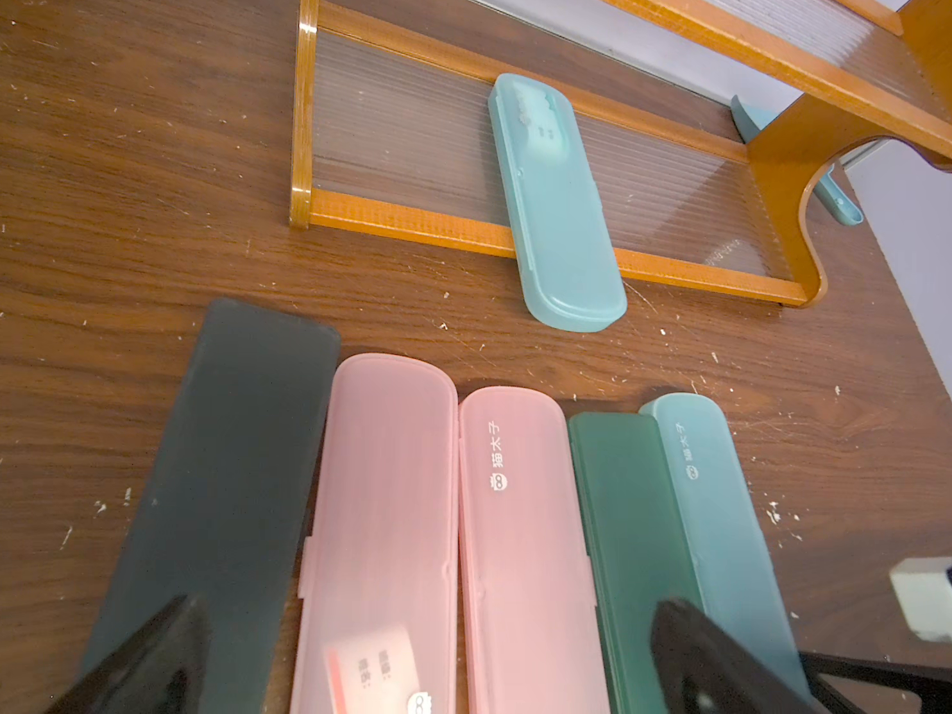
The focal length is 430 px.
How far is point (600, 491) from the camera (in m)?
0.266
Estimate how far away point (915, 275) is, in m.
0.618
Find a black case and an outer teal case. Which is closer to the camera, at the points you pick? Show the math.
Black case: at (214, 535), depth ~ 18.4 cm
Outer teal case: at (565, 253), depth ~ 30.5 cm
Comparison: 18.4 < 30.5
Answer: black case
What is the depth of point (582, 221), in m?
0.324
